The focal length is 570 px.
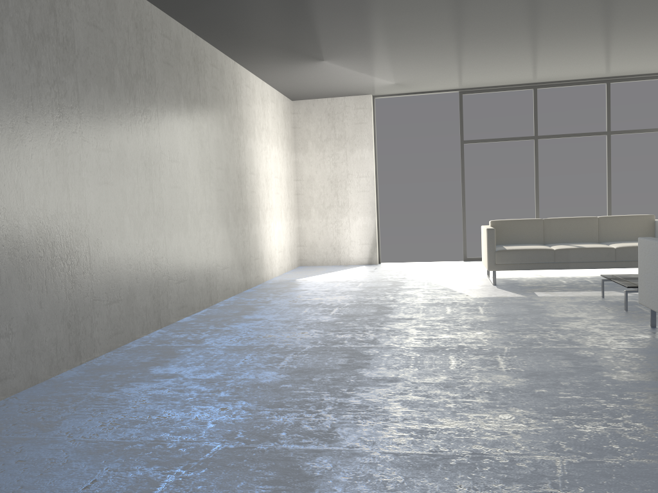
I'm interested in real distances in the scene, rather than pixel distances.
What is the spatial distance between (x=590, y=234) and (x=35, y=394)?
555cm

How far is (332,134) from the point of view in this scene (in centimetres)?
848

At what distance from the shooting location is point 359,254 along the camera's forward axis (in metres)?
8.53

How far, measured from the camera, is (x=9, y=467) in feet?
6.64

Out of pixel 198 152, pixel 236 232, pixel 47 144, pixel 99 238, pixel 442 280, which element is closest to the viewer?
pixel 47 144

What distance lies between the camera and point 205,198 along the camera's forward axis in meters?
5.28

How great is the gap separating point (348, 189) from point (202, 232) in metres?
3.66

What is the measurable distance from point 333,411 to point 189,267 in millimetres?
2813

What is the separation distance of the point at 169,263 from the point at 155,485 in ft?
9.44

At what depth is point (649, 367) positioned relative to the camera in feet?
9.43

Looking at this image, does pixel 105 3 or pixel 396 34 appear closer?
pixel 105 3

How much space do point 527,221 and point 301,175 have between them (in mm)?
3570

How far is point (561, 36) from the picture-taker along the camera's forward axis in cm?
574

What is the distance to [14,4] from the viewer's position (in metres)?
2.95

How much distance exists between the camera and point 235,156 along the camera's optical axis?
20.0ft

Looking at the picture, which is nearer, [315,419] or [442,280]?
[315,419]

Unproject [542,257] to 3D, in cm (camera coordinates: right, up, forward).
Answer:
(215, -11, 576)

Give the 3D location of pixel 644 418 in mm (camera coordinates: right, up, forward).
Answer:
(1228, -672, 2220)

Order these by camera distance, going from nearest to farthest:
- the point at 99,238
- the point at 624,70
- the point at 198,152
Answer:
the point at 99,238 < the point at 198,152 < the point at 624,70

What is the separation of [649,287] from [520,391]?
60.1 inches

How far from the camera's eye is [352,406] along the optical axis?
8.18 feet

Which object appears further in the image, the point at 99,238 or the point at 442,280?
the point at 442,280

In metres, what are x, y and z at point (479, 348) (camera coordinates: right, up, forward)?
(0.90, -0.61, 3.39)
